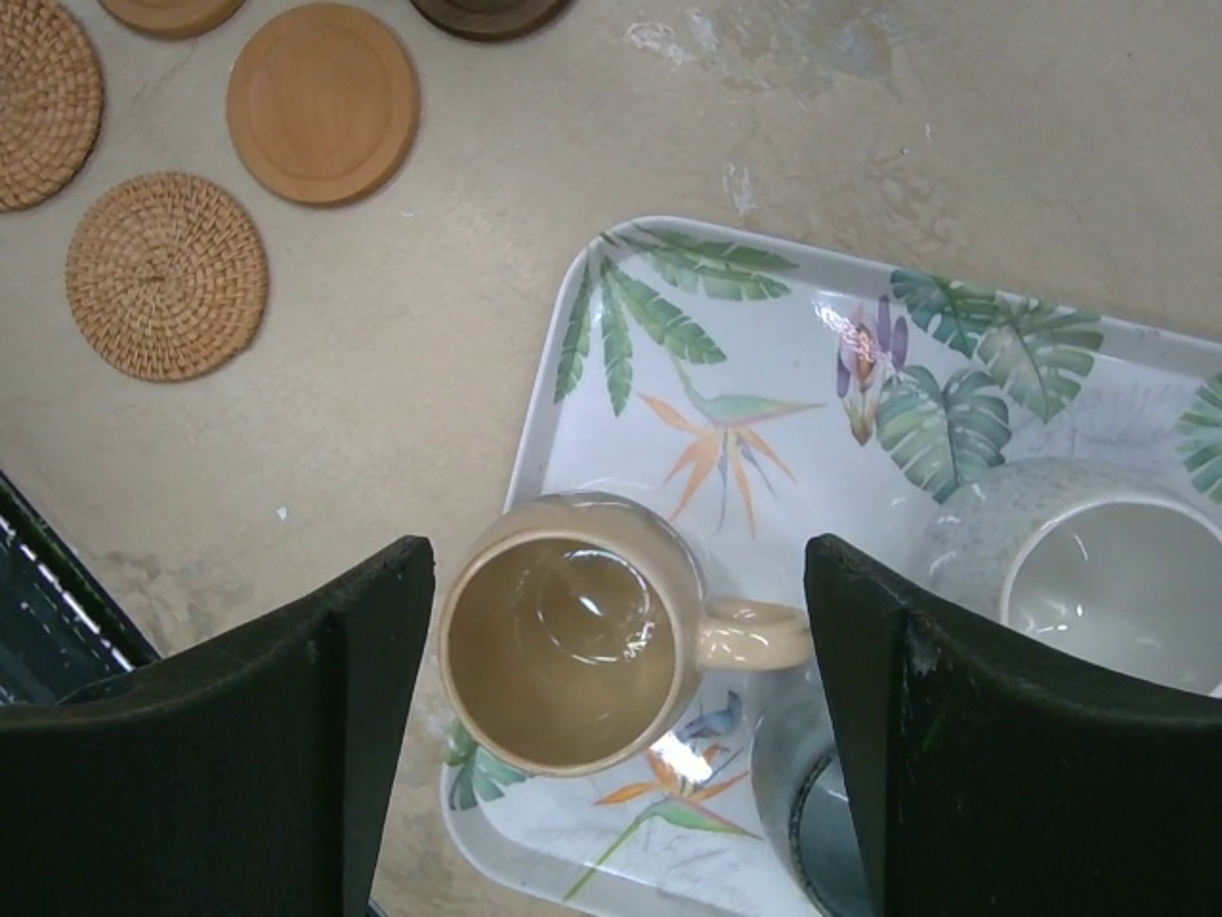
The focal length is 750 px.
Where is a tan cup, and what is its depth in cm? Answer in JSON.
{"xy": [583, 631], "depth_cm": 33.2}
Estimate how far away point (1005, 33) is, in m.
0.317
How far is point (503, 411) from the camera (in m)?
0.345
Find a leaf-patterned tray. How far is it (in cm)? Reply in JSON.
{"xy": [778, 392], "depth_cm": 32.8}
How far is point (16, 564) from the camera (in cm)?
36.8
